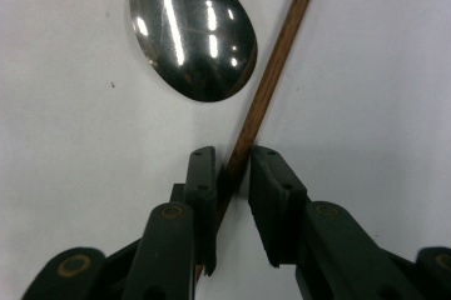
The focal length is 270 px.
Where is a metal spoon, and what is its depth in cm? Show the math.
Position in the image: (194, 34)
Opposite edges: (143, 51), (256, 51)
Size in the image = 256 - 143 = 113 px
Real size ≈ 4.1 cm
Depth = focal length · real size / size in the image = 270 · 4.1 / 113 = 9.8 cm
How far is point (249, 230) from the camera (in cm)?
11.3
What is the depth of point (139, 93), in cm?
10.3
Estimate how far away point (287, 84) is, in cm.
10.1
